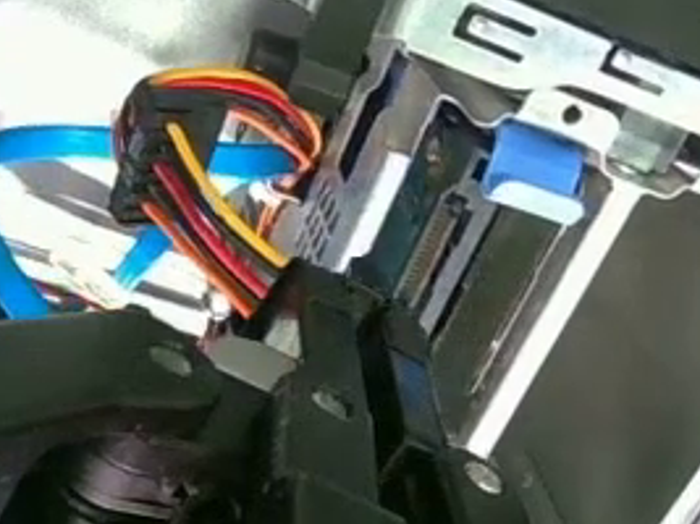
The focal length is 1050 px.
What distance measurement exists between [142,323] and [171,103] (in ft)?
0.22

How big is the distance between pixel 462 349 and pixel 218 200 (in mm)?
60

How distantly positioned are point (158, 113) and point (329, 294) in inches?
1.67

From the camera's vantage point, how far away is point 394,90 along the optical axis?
0.711 ft

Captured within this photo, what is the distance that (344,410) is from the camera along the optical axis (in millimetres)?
123

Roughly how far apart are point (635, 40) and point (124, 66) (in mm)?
198

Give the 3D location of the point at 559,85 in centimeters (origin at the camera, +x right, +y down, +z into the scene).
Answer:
(3.2, -2.6, 16.6)

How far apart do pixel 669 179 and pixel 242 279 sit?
0.08 metres

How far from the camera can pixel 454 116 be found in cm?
19.2

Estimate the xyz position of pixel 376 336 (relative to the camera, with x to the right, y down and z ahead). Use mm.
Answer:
(4, 11, 156)

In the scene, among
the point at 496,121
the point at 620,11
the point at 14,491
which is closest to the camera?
the point at 14,491

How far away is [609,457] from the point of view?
257 mm

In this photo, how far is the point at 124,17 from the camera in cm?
31.7

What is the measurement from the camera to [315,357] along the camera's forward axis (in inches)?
5.20

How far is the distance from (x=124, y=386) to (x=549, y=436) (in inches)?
8.39

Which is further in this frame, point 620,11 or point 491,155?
point 491,155

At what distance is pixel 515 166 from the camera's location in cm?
18.3

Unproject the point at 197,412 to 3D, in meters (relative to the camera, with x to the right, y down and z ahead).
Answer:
(-0.016, 0.016, 0.110)

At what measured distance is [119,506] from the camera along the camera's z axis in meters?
0.11

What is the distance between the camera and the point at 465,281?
195mm

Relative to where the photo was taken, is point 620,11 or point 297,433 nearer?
point 297,433

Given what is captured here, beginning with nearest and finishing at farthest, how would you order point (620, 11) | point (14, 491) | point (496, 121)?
point (14, 491) < point (620, 11) < point (496, 121)

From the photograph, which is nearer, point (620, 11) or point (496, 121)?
point (620, 11)
